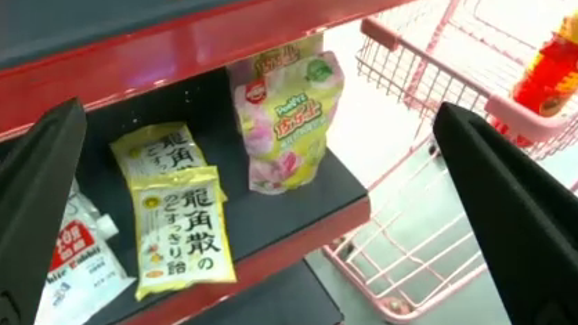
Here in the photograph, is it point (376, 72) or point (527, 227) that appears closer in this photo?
point (527, 227)

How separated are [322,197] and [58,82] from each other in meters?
0.496

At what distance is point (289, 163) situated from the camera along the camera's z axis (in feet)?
2.189

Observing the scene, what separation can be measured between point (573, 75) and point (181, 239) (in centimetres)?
54.1

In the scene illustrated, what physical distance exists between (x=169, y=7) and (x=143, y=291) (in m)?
0.399

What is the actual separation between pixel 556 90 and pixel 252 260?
455mm

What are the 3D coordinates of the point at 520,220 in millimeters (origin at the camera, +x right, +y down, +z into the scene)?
(47, 12, 102)

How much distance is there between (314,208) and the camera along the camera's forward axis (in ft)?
2.294

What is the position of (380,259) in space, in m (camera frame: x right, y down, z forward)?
(0.222, 0.242, 1.198)

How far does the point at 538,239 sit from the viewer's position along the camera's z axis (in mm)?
96

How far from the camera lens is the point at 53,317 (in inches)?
21.04

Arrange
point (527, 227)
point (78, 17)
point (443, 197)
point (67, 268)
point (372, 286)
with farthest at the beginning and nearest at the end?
point (443, 197) → point (372, 286) → point (67, 268) → point (78, 17) → point (527, 227)

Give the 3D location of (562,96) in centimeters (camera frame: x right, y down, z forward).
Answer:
(34.7, -8.7, 63.4)

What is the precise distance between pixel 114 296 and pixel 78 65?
1.280 feet

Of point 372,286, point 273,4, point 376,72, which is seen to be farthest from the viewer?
point 372,286

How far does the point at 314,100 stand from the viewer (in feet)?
2.095

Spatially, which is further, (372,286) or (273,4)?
(372,286)

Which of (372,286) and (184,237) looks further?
(372,286)

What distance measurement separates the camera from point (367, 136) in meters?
1.498

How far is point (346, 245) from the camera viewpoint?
114.4 centimetres

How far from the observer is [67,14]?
11.14 inches

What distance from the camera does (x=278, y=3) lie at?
330mm

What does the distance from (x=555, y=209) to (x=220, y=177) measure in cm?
63.4
